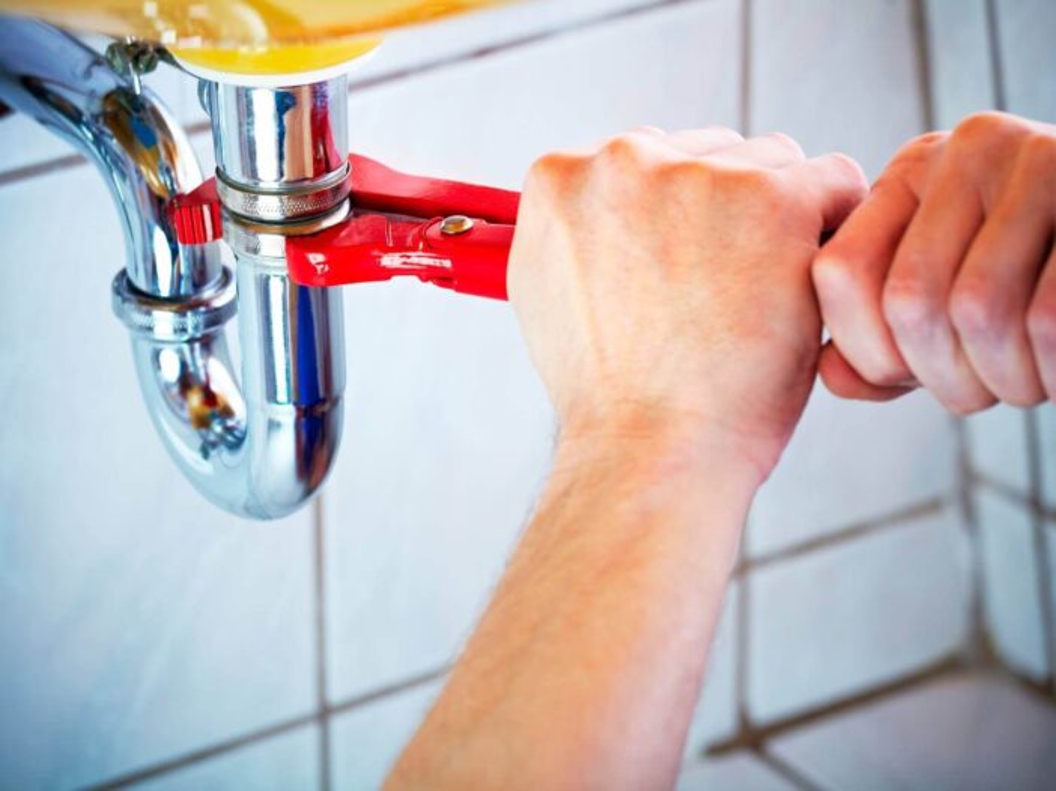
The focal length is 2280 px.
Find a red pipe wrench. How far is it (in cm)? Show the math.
Location: (388, 232)
Edge pixels: (172, 220), (512, 238)
Apparent size = sqrt((512 - 172)^2 + (238 - 220)^2) = 340 px
Actual size: about 10.7 cm
Depth = focal length * actual size / apparent size = 2280 * 10.7 / 340 = 71.8 cm
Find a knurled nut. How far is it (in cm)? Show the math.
Location: (285, 199)
Edge pixels: (221, 202), (348, 194)
Apparent size = sqrt((348 - 221)^2 + (202 - 194)^2) = 127 px
Actual size: about 4.0 cm
Depth = focal length * actual size / apparent size = 2280 * 4.0 / 127 = 71.8 cm
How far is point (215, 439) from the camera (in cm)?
82.0
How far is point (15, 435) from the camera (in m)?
0.918
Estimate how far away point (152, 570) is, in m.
0.993
